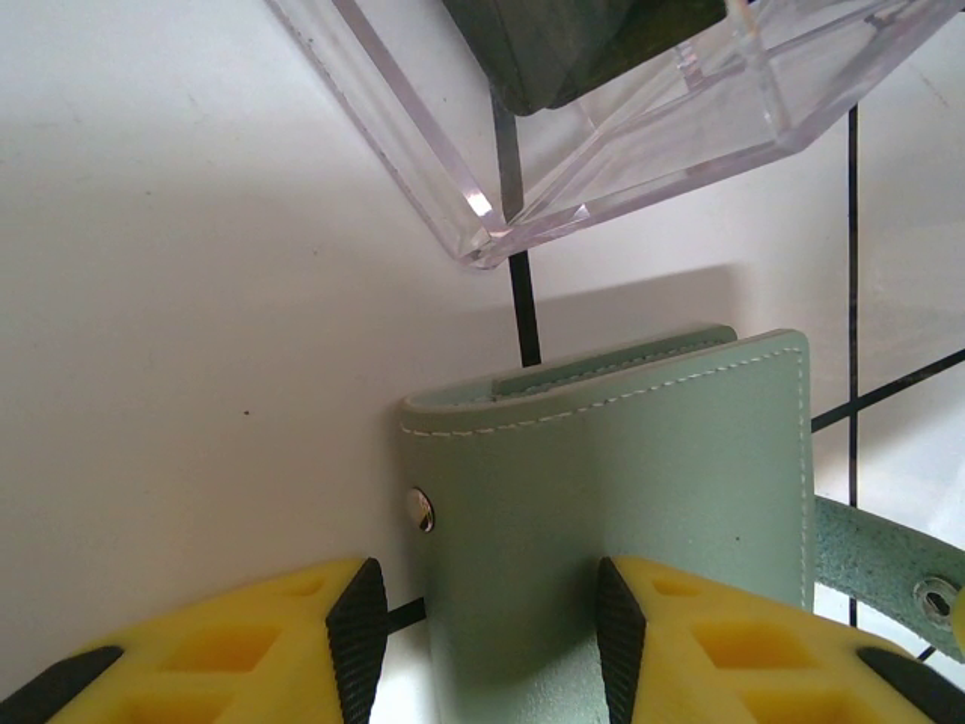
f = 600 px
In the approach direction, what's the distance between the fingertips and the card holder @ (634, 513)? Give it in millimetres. It's 6 mm.
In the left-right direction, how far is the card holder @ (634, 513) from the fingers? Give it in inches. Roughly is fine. Best guess: 1 in right.
